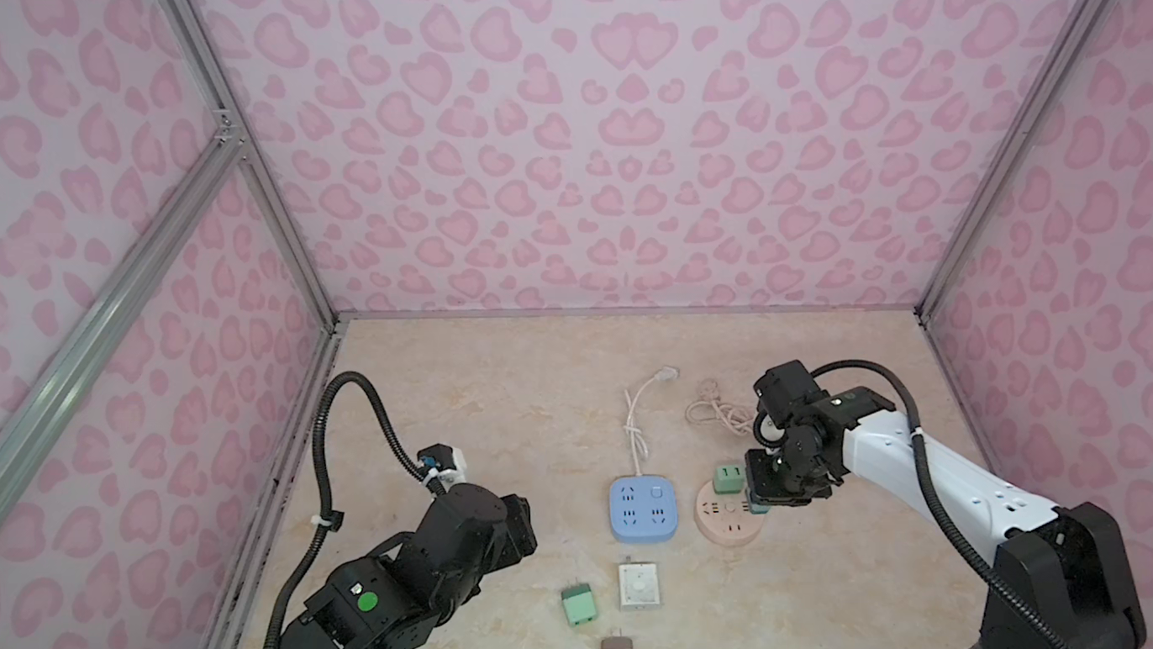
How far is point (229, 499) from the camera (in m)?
0.966
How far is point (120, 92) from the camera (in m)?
0.752
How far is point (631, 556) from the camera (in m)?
0.913
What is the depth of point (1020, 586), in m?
0.442
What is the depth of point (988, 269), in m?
1.090
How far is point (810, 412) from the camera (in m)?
0.642
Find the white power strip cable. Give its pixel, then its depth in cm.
(669, 374), 111.2 cm
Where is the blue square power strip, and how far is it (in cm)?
(644, 509), 93.3 cm
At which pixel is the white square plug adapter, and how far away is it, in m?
(639, 581), 0.867 m
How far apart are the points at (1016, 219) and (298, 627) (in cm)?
114.3
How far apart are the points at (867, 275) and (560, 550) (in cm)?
78.2
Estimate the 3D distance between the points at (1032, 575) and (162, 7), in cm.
111.5
